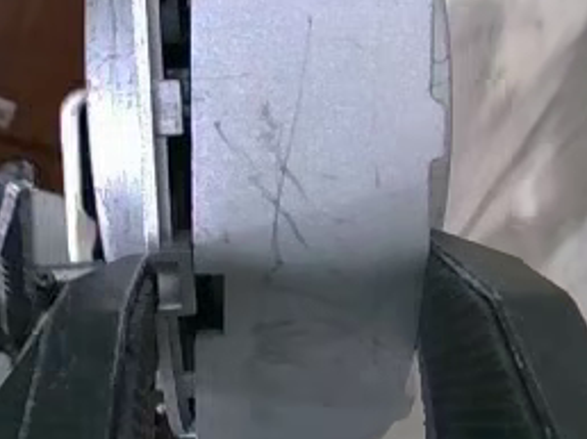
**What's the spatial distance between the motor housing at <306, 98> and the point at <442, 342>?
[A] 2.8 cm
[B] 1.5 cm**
A

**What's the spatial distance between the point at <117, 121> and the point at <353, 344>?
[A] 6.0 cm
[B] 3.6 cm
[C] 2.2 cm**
B

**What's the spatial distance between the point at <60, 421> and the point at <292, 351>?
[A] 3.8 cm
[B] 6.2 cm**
A

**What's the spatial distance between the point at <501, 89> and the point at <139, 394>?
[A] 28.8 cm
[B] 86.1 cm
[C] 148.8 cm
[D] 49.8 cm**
A

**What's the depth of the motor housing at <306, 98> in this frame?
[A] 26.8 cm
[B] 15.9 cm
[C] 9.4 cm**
C

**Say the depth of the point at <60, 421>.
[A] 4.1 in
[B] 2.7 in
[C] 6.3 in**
B

